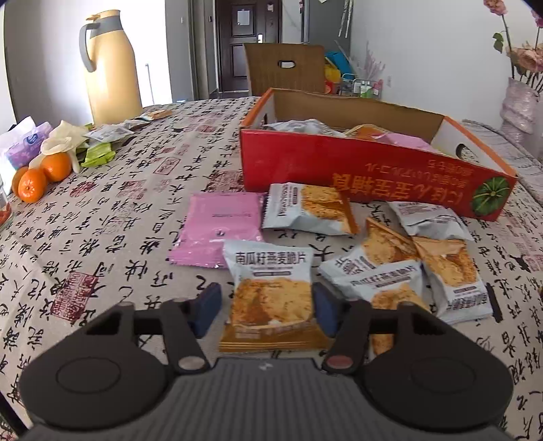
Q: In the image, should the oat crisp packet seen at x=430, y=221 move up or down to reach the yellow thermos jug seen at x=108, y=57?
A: up
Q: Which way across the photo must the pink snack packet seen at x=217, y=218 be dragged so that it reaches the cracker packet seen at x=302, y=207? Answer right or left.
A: right
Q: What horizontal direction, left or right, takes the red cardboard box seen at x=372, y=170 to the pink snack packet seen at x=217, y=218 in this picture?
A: left
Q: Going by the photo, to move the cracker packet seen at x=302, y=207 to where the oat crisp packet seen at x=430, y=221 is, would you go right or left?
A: right
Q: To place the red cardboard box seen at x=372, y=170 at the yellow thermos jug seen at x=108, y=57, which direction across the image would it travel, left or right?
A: left
